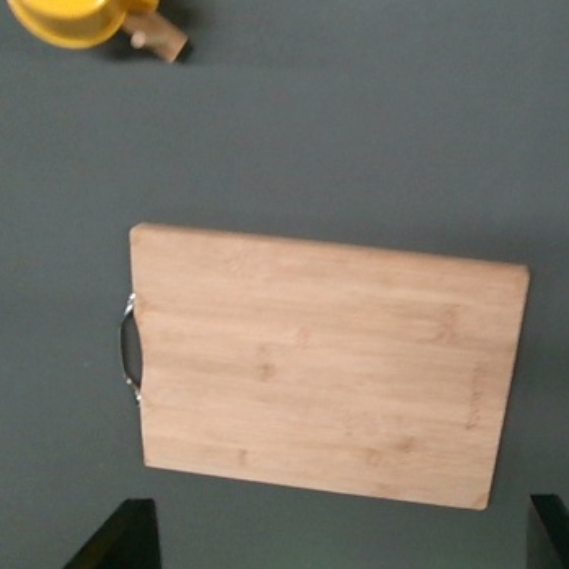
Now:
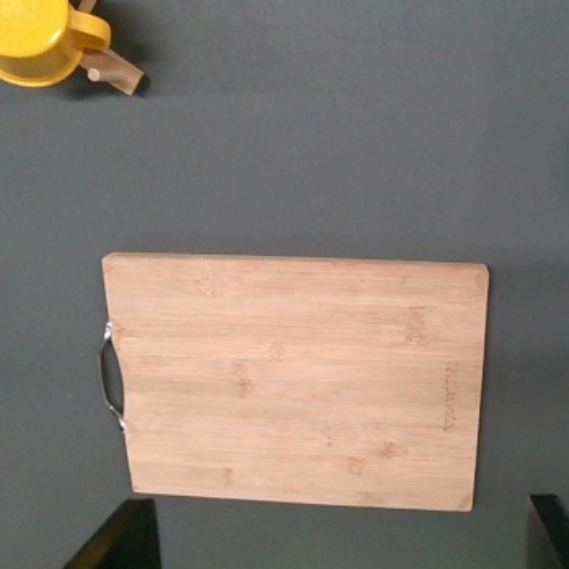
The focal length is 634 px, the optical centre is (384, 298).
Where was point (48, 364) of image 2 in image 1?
[66, 331]
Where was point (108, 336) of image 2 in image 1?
[130, 309]
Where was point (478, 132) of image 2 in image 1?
[533, 130]
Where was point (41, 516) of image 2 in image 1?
[49, 481]
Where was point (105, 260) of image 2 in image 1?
[133, 230]
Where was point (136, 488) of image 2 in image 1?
[147, 461]
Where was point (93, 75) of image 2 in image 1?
[137, 41]
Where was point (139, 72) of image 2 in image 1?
[183, 38]
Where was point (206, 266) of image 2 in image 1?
[238, 246]
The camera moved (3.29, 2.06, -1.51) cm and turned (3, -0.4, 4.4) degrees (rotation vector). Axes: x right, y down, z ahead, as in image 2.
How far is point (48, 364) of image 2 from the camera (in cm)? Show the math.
Same point in image 1: (66, 331)
Lens distortion: small
With the camera's turn undone = (66, 331) rotated by (-3, 0.4, -4.4) degrees = (75, 388)
Disparity in x = 75 - 48 = 27 px
Pixels from centre = 75 - 384 = -309 px
Depth = (focal length * move right - pixels from centre * move ahead) / disparity = (634 * 3.29 - (-309) * (-1.51)) / 27 = (2085.86 - 466.59) / 27 = 1619.27 / 27 = 60.0 cm
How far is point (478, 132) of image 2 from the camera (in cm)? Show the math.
Same point in image 1: (533, 130)
Lens distortion: small
With the camera's turn undone = (533, 130) rotated by (-3, 0.4, -4.4) degrees = (524, 154)
Disparity in x = 524 - 478 = 46 px
Pixels from centre = 524 - 384 = 140 px
Depth = (focal length * move right - pixels from centre * move ahead) / disparity = (634 * 3.29 - 140 * (-1.51)) / 46 = (2085.86 - (-211.4)) / 46 = 2297.26 / 46 = 49.9 cm
